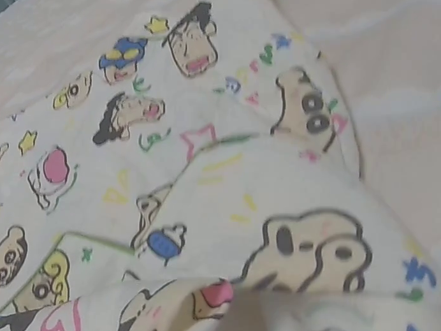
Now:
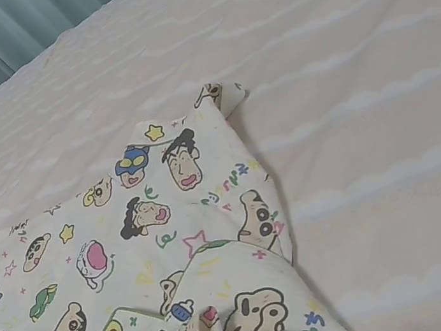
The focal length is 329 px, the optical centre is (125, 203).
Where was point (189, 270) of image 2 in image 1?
[184, 178]
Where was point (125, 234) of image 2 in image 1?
[98, 139]
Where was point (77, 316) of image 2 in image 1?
[17, 245]
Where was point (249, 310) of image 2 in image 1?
[293, 247]
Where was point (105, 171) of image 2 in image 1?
[87, 68]
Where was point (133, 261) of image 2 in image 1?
[103, 173]
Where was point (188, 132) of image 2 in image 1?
[203, 6]
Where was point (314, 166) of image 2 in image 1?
[384, 57]
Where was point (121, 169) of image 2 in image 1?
[106, 61]
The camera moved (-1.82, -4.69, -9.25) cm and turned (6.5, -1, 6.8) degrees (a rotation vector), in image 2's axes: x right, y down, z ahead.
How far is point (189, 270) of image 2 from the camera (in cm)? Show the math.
Same point in image 1: (184, 178)
Lens distortion: small
Without the rotation = (184, 178) rotated by (-6.5, 1, -6.8) degrees = (189, 208)
Parallax in y = 208 - 270 = -62 px
Pixels from centre = 208 - 203 = 5 px
Depth = (focal length * move down - pixels from centre * move ahead) / parallax = (329 * (-4.69) - 5 * (-9.25)) / (-62) = (-1543.01 - (-46.25)) / (-62) = -1496.76 / (-62) = 24.1 cm
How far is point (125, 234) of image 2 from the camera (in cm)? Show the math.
Same point in image 1: (98, 139)
Lens distortion: small
Without the rotation = (98, 139) rotated by (-6.5, 1, -6.8) degrees = (99, 180)
Parallax in y = 180 - 234 = -54 px
Pixels from centre = 180 - 203 = -23 px
Depth = (focal length * move down - pixels from centre * move ahead) / parallax = (329 * (-4.69) - (-23) * (-9.25)) / (-54) = (-1543.01 - 212.75) / (-54) = -1755.76 / (-54) = 32.5 cm
